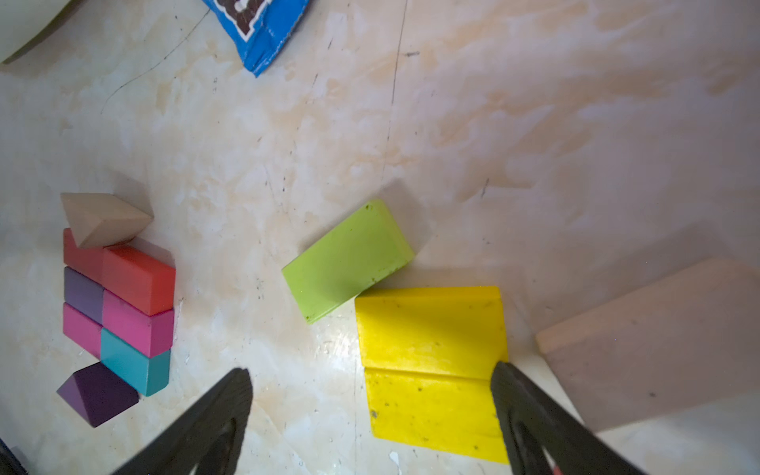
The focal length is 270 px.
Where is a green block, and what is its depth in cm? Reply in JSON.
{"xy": [362, 251], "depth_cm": 11.9}
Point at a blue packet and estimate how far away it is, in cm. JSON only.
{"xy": [259, 22], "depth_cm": 13.2}
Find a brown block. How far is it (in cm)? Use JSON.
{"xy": [107, 221], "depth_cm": 17.3}
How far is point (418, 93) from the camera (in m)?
0.119
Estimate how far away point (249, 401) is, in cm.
9.7
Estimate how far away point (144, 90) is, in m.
0.191
